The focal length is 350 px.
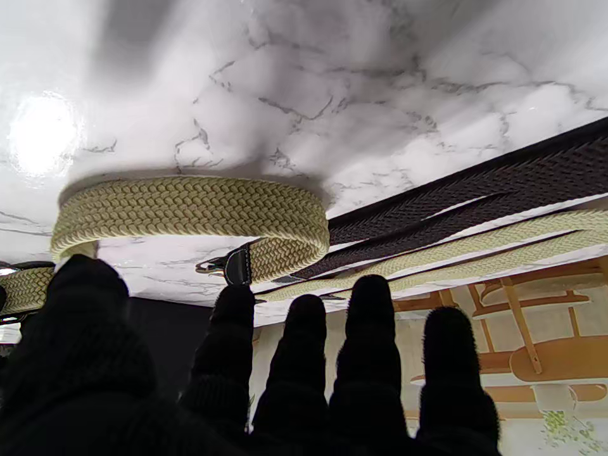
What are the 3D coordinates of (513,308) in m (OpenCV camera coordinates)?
(0.333, 0.129, 0.566)

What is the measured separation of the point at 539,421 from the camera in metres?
0.497

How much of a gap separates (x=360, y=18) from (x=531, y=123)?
4.00 inches

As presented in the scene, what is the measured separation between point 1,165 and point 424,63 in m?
0.189

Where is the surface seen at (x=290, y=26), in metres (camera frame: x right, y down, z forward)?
(-0.004, -0.061, 0.107)

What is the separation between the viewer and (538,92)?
14.4 centimetres

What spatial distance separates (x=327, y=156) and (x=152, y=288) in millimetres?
301

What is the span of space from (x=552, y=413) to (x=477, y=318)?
0.157m

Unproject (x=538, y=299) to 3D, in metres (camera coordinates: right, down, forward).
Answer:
(0.363, 0.111, 0.553)

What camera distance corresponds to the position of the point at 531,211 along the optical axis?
256 mm

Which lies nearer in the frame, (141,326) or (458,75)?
(458,75)

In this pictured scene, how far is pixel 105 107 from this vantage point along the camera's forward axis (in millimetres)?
129

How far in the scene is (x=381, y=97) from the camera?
0.138 metres

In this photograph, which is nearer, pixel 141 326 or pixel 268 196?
pixel 268 196

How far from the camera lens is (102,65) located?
4.43 inches

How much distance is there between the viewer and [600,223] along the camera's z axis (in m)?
0.256

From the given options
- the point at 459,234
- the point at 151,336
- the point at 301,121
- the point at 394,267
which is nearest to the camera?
the point at 301,121

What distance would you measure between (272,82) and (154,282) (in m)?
0.301

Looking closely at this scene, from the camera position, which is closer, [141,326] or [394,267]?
[394,267]

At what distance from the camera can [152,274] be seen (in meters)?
0.333

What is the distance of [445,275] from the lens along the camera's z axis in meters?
0.392

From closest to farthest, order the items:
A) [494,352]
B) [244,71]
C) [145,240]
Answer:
[244,71]
[145,240]
[494,352]

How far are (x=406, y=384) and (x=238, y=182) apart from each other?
0.571 m
